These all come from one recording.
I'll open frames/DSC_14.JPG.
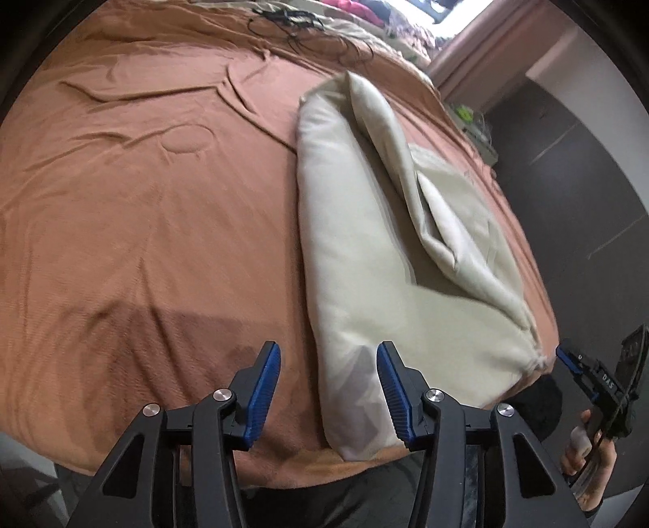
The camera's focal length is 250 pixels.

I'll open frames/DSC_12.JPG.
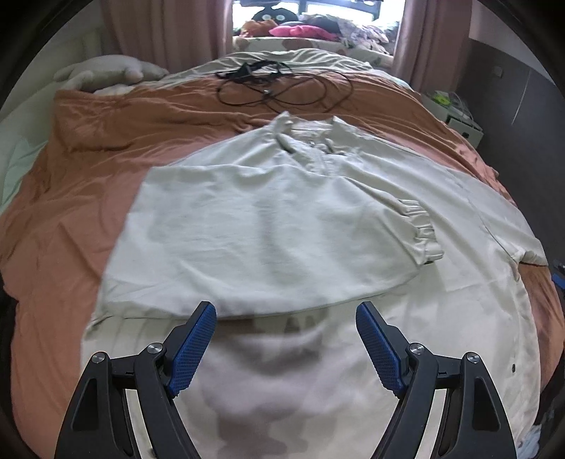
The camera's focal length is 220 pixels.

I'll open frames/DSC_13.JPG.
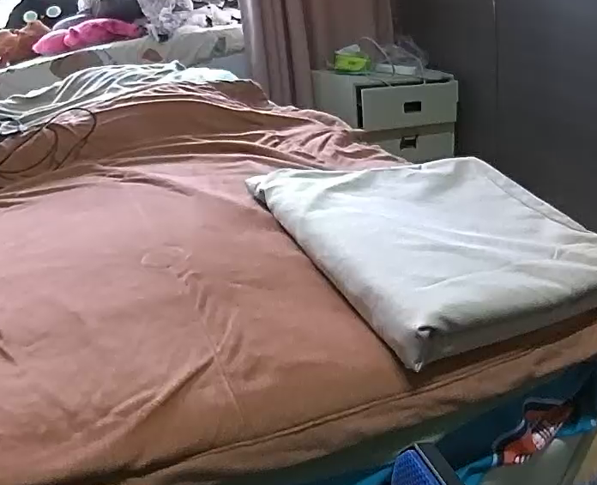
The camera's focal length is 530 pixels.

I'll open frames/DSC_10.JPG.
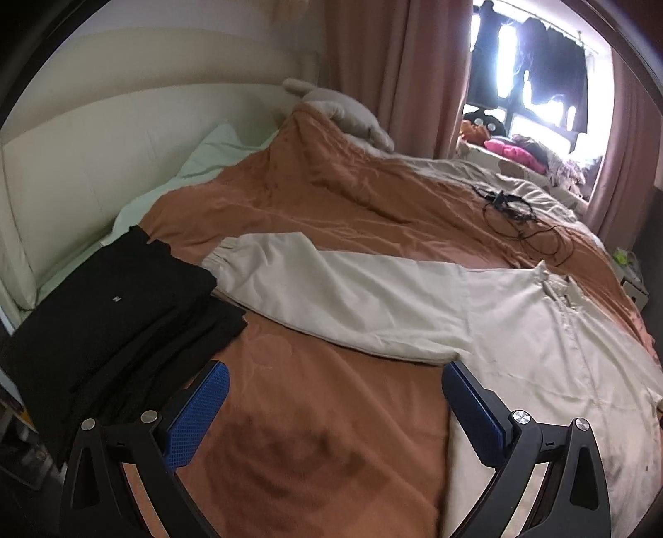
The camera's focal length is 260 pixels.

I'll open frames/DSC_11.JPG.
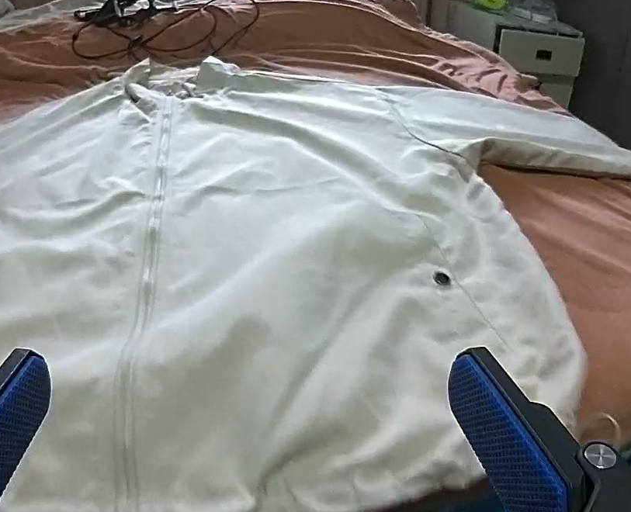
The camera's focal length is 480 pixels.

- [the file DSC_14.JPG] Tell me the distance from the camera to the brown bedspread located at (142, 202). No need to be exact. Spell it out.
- Fifteen centimetres
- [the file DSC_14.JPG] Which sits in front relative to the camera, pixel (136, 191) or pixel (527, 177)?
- Pixel (136, 191)
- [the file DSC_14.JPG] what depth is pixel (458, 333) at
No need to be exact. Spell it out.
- Nineteen centimetres
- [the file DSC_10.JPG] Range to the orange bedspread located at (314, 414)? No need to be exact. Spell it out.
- Twenty-six centimetres
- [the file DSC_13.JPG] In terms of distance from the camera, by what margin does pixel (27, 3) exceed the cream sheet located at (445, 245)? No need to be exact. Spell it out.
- One hundred seventy centimetres
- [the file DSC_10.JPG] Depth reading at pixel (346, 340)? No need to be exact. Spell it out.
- Thirty-five centimetres
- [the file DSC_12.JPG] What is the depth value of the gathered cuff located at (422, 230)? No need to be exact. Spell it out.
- Twenty-seven centimetres
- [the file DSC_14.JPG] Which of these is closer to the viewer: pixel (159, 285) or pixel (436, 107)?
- Pixel (159, 285)
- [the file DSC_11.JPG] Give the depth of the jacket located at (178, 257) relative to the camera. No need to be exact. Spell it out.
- Thirty-nine centimetres
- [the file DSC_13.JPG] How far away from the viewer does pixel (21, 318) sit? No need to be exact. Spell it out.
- Fifty-four centimetres
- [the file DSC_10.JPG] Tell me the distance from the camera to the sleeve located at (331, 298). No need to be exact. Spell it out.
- Forty-one centimetres
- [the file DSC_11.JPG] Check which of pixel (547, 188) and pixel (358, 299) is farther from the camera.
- Pixel (547, 188)
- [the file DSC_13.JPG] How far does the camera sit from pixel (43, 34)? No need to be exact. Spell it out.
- Two hundred fifteen centimetres
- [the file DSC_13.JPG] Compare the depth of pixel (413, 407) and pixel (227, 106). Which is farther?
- Pixel (227, 106)
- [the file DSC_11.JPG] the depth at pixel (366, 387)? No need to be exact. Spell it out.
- Twenty-nine centimetres
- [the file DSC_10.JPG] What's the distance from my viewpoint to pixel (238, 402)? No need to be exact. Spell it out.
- Twenty-six centimetres
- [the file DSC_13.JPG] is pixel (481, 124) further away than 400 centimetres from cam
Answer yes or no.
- No
